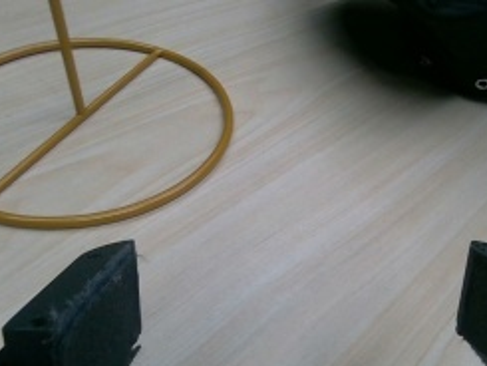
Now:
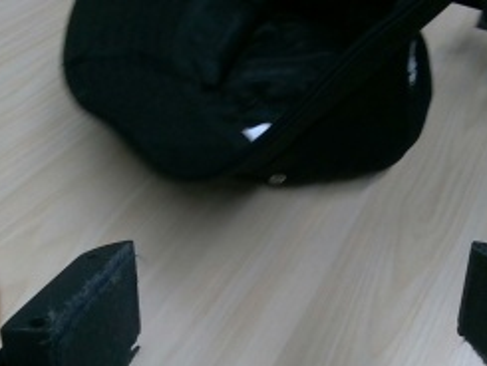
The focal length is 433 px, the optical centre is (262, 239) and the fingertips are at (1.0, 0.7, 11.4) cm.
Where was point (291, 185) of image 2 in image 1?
[486, 101]
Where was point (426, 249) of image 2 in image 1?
out of view
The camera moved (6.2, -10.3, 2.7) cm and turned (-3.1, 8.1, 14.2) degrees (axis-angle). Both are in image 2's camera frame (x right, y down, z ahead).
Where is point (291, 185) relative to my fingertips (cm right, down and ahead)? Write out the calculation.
Same point in image 1: (486, 101)
Lens distortion: small
With the camera's turn undone = (486, 101) rotated by (3.1, -8.1, -14.2) degrees = (377, 41)
Disparity in y = 41 - 185 = -144 px
Pixels from centre = 41 - 239 = -198 px
Depth = (focal length · move down - pixels from centre · move ahead) / disparity = (433 · (-10.3) - (-198) · 2.7) / (-144) = (-4459.9 - (-534.6)) / (-144) = -3925.3 / (-144) = 27.3 cm
Right of the camera = (x - centre x) · depth / focal length = (291 - 262) · 27.3 / 433 = 1.8 cm
Down from the camera = (y - centre y) · depth / focal length = (185 - 239) · 27.3 / 433 = -3.4 cm
Offset = (right, down, depth) - fingertips = (1.8, -3.4, 27.3) - (1.0, 0.7, 11.4) = (0.8, -4.1, 15.9) cm
If I closed now, would that point be between the fingertips? no
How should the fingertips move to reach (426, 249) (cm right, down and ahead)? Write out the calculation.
Same point in image 1: out of view, so can't triangulate
Depth by eye ≈ 24.8 cm
Right of the camera = (x - centre x) · depth / focal length = (426 - 262) · 24.8 / 433 = 9.4 cm
Down from the camera = (y - centre y) · depth / focal length = (249 - 239) · 24.8 / 433 = 0.6 cm
Offset = (right, down, depth) - fingertips = (9.4, 0.6, 24.8) - (1.0, 0.7, 11.4) = (8.4, -0.1, 13.4) cm
If I closed now, would that point be between the fingertips? no
